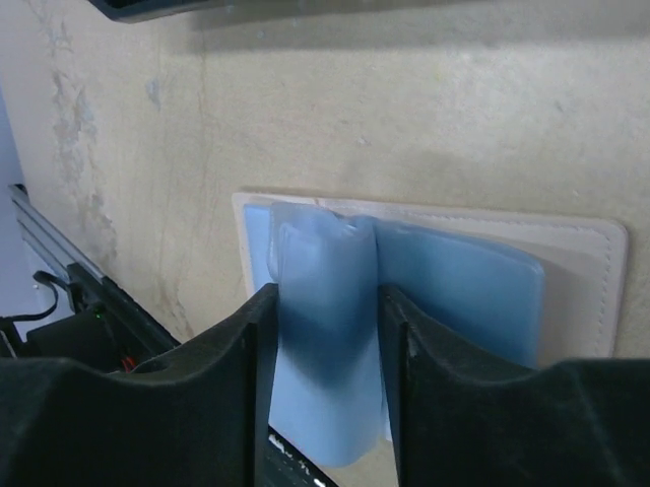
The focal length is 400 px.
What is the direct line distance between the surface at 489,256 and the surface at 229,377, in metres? 0.083 metres
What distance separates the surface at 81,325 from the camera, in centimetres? 33.9 centimetres
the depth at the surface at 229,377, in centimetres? 8.2 centimetres
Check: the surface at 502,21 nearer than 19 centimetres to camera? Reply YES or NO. YES
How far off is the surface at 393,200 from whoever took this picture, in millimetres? 140 millimetres
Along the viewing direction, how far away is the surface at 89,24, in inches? 9.9 inches
